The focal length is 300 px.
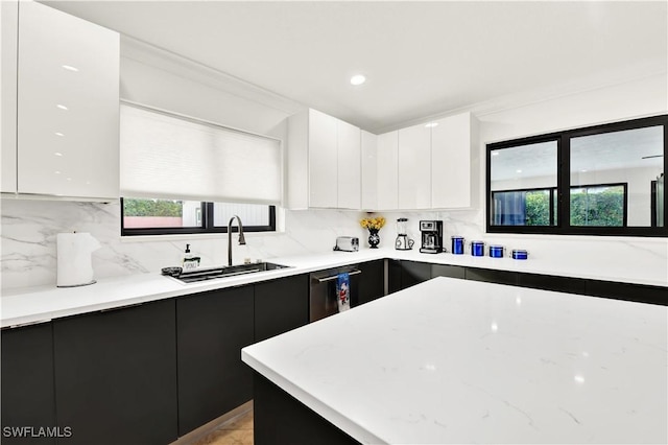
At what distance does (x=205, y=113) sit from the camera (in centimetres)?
241

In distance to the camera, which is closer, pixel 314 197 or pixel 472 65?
pixel 472 65

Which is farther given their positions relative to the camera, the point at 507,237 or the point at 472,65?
the point at 507,237

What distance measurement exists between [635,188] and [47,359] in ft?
13.3

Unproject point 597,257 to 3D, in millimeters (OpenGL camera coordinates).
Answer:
(2230, -296, -2514)

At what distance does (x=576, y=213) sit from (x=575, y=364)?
2603 millimetres

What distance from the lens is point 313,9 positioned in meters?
1.69

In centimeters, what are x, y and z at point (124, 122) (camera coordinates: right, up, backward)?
(-140, 67, -199)

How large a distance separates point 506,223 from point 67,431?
11.7ft

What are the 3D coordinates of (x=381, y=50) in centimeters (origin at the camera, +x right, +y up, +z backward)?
(33, 121, -209)

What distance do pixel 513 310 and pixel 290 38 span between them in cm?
199

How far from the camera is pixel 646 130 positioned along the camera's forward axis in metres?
2.44

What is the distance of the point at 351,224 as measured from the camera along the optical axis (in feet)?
12.4

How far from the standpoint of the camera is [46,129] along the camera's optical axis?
1.46m

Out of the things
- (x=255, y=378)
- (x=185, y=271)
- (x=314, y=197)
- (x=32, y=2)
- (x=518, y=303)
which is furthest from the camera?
(x=314, y=197)

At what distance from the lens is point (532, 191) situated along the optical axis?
116 inches

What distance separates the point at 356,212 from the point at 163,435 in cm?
287

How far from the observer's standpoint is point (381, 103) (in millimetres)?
3053

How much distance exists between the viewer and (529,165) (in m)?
3.08

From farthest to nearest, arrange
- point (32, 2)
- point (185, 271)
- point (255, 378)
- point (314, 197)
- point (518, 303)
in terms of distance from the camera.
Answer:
1. point (314, 197)
2. point (185, 271)
3. point (32, 2)
4. point (518, 303)
5. point (255, 378)

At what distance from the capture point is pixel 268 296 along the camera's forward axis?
82.3 inches

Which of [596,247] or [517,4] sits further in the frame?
[596,247]

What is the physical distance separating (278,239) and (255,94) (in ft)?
4.47
